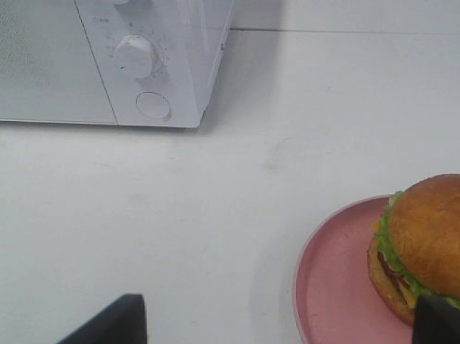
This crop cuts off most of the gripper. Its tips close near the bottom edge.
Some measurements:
If the gripper moves 0.1 m in the direction it points, is it still short of the burger near (x=458, y=237), or not? Return JSON.

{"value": true}

Do we move right or left to line up with the round pink plate near (x=342, y=325)? Return JSON.

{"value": "right"}

Is the burger near (x=458, y=237) rightward of where the gripper currently is? Return JSON.

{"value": true}

What is the forward (approach-axis) distance from the jaw tips to the round pink plate near (x=342, y=325), in m? Return JSON.

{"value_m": 0.208}

